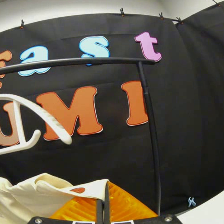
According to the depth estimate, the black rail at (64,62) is 28.8 centimetres from the camera.
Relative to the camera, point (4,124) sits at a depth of 77.7 centimetres.
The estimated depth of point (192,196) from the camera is 108.8 centimetres.
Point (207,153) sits 100.4 centimetres from the camera.
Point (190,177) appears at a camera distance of 105.0 centimetres.
